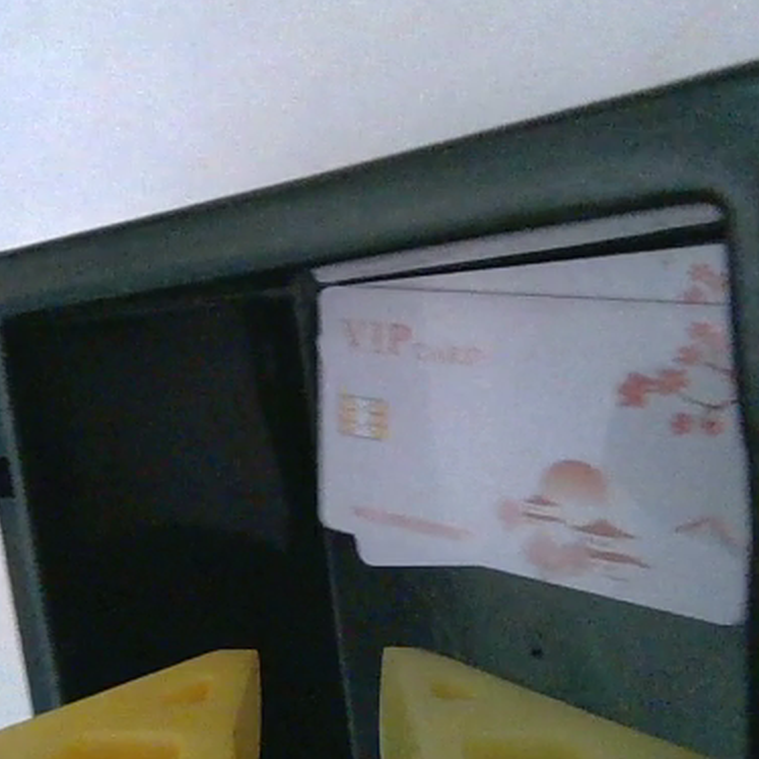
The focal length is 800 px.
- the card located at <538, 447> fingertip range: 2.9 in
